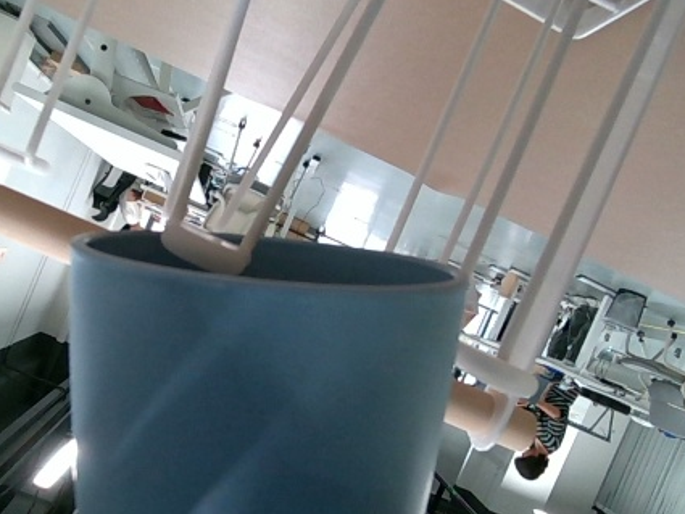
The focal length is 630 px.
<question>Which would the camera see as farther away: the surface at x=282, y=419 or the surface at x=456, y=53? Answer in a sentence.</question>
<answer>Out of the surface at x=282, y=419 and the surface at x=456, y=53, the one further from the camera is the surface at x=456, y=53.</answer>
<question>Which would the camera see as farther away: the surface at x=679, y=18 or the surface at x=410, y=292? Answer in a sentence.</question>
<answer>Out of the surface at x=679, y=18 and the surface at x=410, y=292, the one further from the camera is the surface at x=679, y=18.</answer>
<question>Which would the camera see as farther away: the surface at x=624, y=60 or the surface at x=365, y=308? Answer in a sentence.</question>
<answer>Out of the surface at x=624, y=60 and the surface at x=365, y=308, the one further from the camera is the surface at x=624, y=60.</answer>
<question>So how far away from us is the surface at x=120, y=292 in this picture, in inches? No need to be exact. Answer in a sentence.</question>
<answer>From the viewpoint of this photo, the surface at x=120, y=292 is 4 in away.</answer>
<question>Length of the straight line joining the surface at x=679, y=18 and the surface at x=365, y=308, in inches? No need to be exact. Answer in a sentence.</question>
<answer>Between the surface at x=679, y=18 and the surface at x=365, y=308, the distance is 6 in.</answer>
